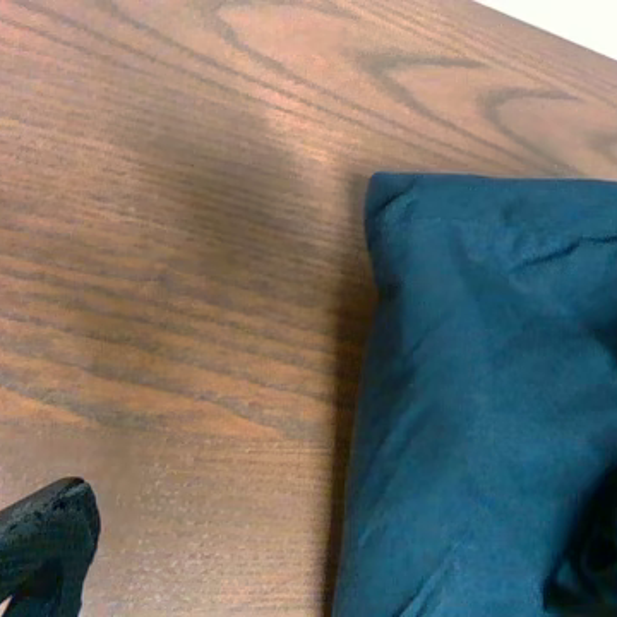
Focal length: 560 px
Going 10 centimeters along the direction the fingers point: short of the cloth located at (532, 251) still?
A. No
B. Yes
B.
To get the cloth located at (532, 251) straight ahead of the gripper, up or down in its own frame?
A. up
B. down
B.
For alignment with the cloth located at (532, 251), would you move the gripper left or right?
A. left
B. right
B.
